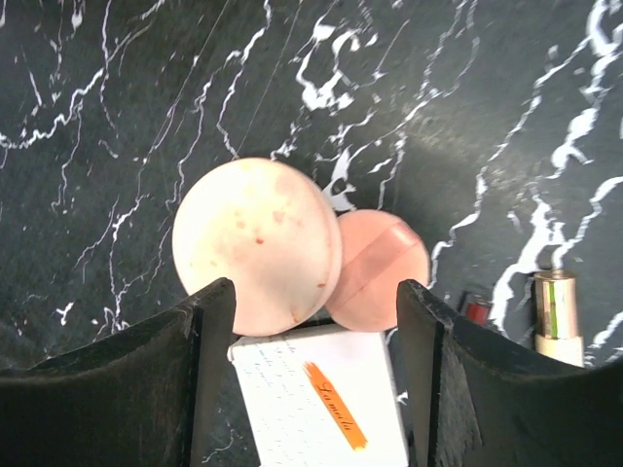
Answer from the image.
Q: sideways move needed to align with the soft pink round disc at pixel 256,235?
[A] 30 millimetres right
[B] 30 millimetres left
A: [B] 30 millimetres left
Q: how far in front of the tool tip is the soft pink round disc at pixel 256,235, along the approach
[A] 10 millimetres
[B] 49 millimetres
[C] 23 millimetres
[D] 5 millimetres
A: [B] 49 millimetres
